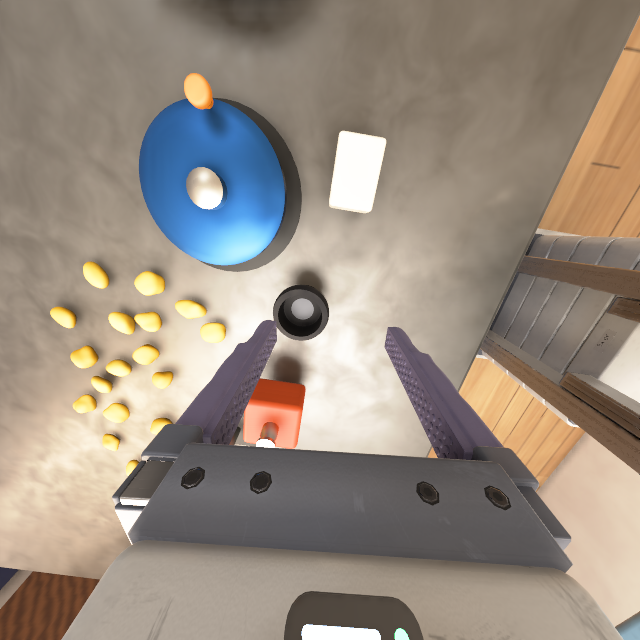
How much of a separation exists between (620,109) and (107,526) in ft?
7.241

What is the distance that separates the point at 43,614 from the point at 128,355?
4.577ft

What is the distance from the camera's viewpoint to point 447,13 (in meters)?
0.229

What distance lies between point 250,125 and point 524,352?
3.211 feet

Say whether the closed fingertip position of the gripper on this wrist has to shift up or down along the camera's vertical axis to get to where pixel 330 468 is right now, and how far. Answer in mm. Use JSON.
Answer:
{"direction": "down", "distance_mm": 25}

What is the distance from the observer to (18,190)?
306 millimetres

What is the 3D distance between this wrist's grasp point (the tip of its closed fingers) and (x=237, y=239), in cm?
18.6

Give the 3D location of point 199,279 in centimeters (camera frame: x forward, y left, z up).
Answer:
(34.3, 18.4, 6.2)

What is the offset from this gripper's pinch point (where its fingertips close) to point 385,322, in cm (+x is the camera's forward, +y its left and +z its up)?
(19.0, -9.6, 0.6)

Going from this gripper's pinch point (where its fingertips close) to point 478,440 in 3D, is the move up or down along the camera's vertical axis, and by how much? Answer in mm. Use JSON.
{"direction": "down", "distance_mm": 30}

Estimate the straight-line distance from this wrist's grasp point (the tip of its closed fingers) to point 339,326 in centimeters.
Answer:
19.7

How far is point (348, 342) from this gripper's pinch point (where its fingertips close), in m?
0.211

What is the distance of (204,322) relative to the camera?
0.370 metres

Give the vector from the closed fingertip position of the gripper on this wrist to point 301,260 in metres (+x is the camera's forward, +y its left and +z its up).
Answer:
(0.159, 0.035, 0.097)

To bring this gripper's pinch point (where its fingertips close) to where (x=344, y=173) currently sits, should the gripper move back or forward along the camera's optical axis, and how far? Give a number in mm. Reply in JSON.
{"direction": "forward", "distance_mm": 74}

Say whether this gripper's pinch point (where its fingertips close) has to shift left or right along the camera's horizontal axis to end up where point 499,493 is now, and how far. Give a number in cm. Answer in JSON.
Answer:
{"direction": "right", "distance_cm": 3.1}

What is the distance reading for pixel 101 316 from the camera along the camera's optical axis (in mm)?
373

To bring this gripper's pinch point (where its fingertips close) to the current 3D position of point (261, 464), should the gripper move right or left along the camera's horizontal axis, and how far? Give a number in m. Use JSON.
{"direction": "left", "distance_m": 0.022}

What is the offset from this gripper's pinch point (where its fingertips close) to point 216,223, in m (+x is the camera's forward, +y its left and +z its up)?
(0.100, 0.131, 0.125)

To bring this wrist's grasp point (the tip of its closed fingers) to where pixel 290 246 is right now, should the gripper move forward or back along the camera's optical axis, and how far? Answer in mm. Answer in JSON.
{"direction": "forward", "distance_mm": 152}
